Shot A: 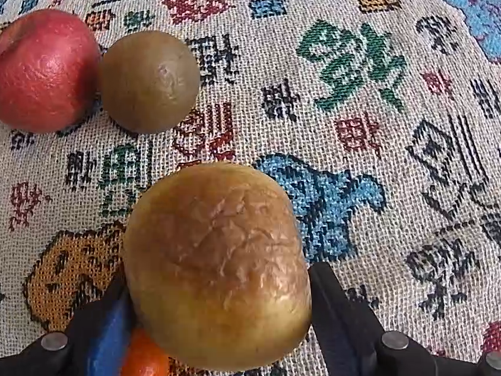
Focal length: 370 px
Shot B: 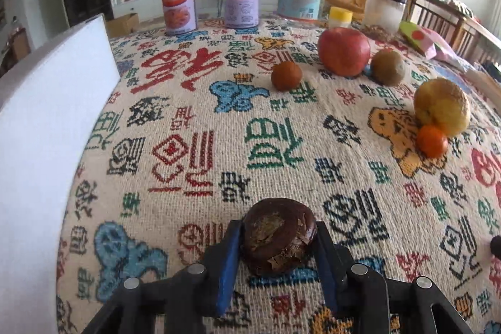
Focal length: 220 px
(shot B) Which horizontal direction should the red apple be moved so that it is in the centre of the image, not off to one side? Left
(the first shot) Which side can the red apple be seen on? Left
